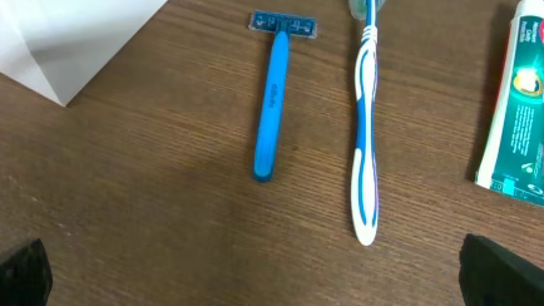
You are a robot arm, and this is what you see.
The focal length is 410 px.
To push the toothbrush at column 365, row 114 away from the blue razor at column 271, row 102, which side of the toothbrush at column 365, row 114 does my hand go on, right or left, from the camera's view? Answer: left
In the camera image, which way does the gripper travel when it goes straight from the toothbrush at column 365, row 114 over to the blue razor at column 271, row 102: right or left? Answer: left
